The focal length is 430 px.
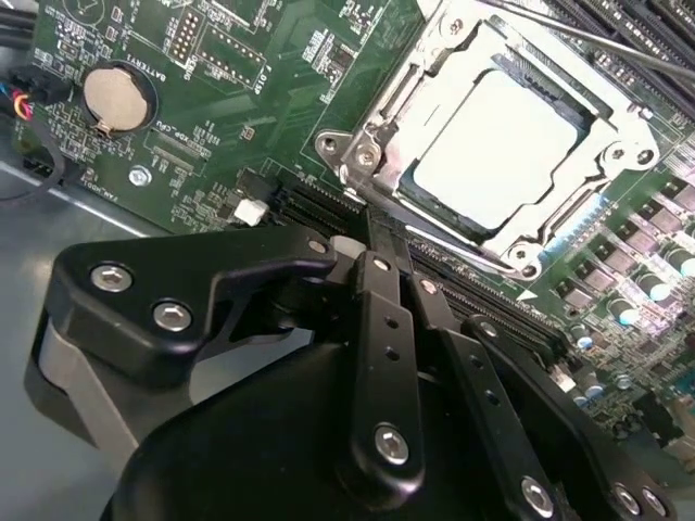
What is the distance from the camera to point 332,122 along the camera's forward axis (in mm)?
147

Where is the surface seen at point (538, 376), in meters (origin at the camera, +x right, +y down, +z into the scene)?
(0.049, 0.031, 0.110)

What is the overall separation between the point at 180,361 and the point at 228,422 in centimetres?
1.3

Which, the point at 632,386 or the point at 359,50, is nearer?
the point at 359,50

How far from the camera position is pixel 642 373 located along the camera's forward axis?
0.203 m

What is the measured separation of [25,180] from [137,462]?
5.49 inches

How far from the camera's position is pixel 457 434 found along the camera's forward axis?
0.267 feet

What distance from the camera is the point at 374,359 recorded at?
82mm

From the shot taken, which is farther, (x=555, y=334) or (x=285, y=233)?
(x=555, y=334)

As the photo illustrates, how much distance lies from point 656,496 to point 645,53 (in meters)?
0.125

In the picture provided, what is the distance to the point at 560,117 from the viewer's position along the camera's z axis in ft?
0.446

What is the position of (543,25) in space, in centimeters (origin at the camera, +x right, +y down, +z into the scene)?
(5.9, -7.0, 12.8)

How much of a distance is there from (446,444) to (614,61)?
128 mm

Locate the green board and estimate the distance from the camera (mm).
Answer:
[218, 98], 144 mm

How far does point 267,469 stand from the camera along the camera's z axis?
0.061 meters

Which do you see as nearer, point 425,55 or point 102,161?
point 425,55

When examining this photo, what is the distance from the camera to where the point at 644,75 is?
13.5 centimetres

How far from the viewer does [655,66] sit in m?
0.134
